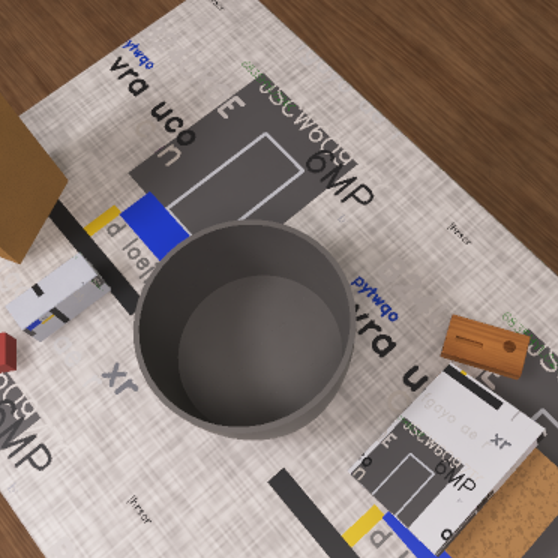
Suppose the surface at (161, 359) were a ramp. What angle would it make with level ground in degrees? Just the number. 84
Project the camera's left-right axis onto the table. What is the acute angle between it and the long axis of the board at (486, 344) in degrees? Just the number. 20
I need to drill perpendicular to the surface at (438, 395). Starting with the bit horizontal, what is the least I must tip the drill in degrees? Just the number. 67
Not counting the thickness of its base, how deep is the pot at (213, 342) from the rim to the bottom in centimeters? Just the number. 9.7
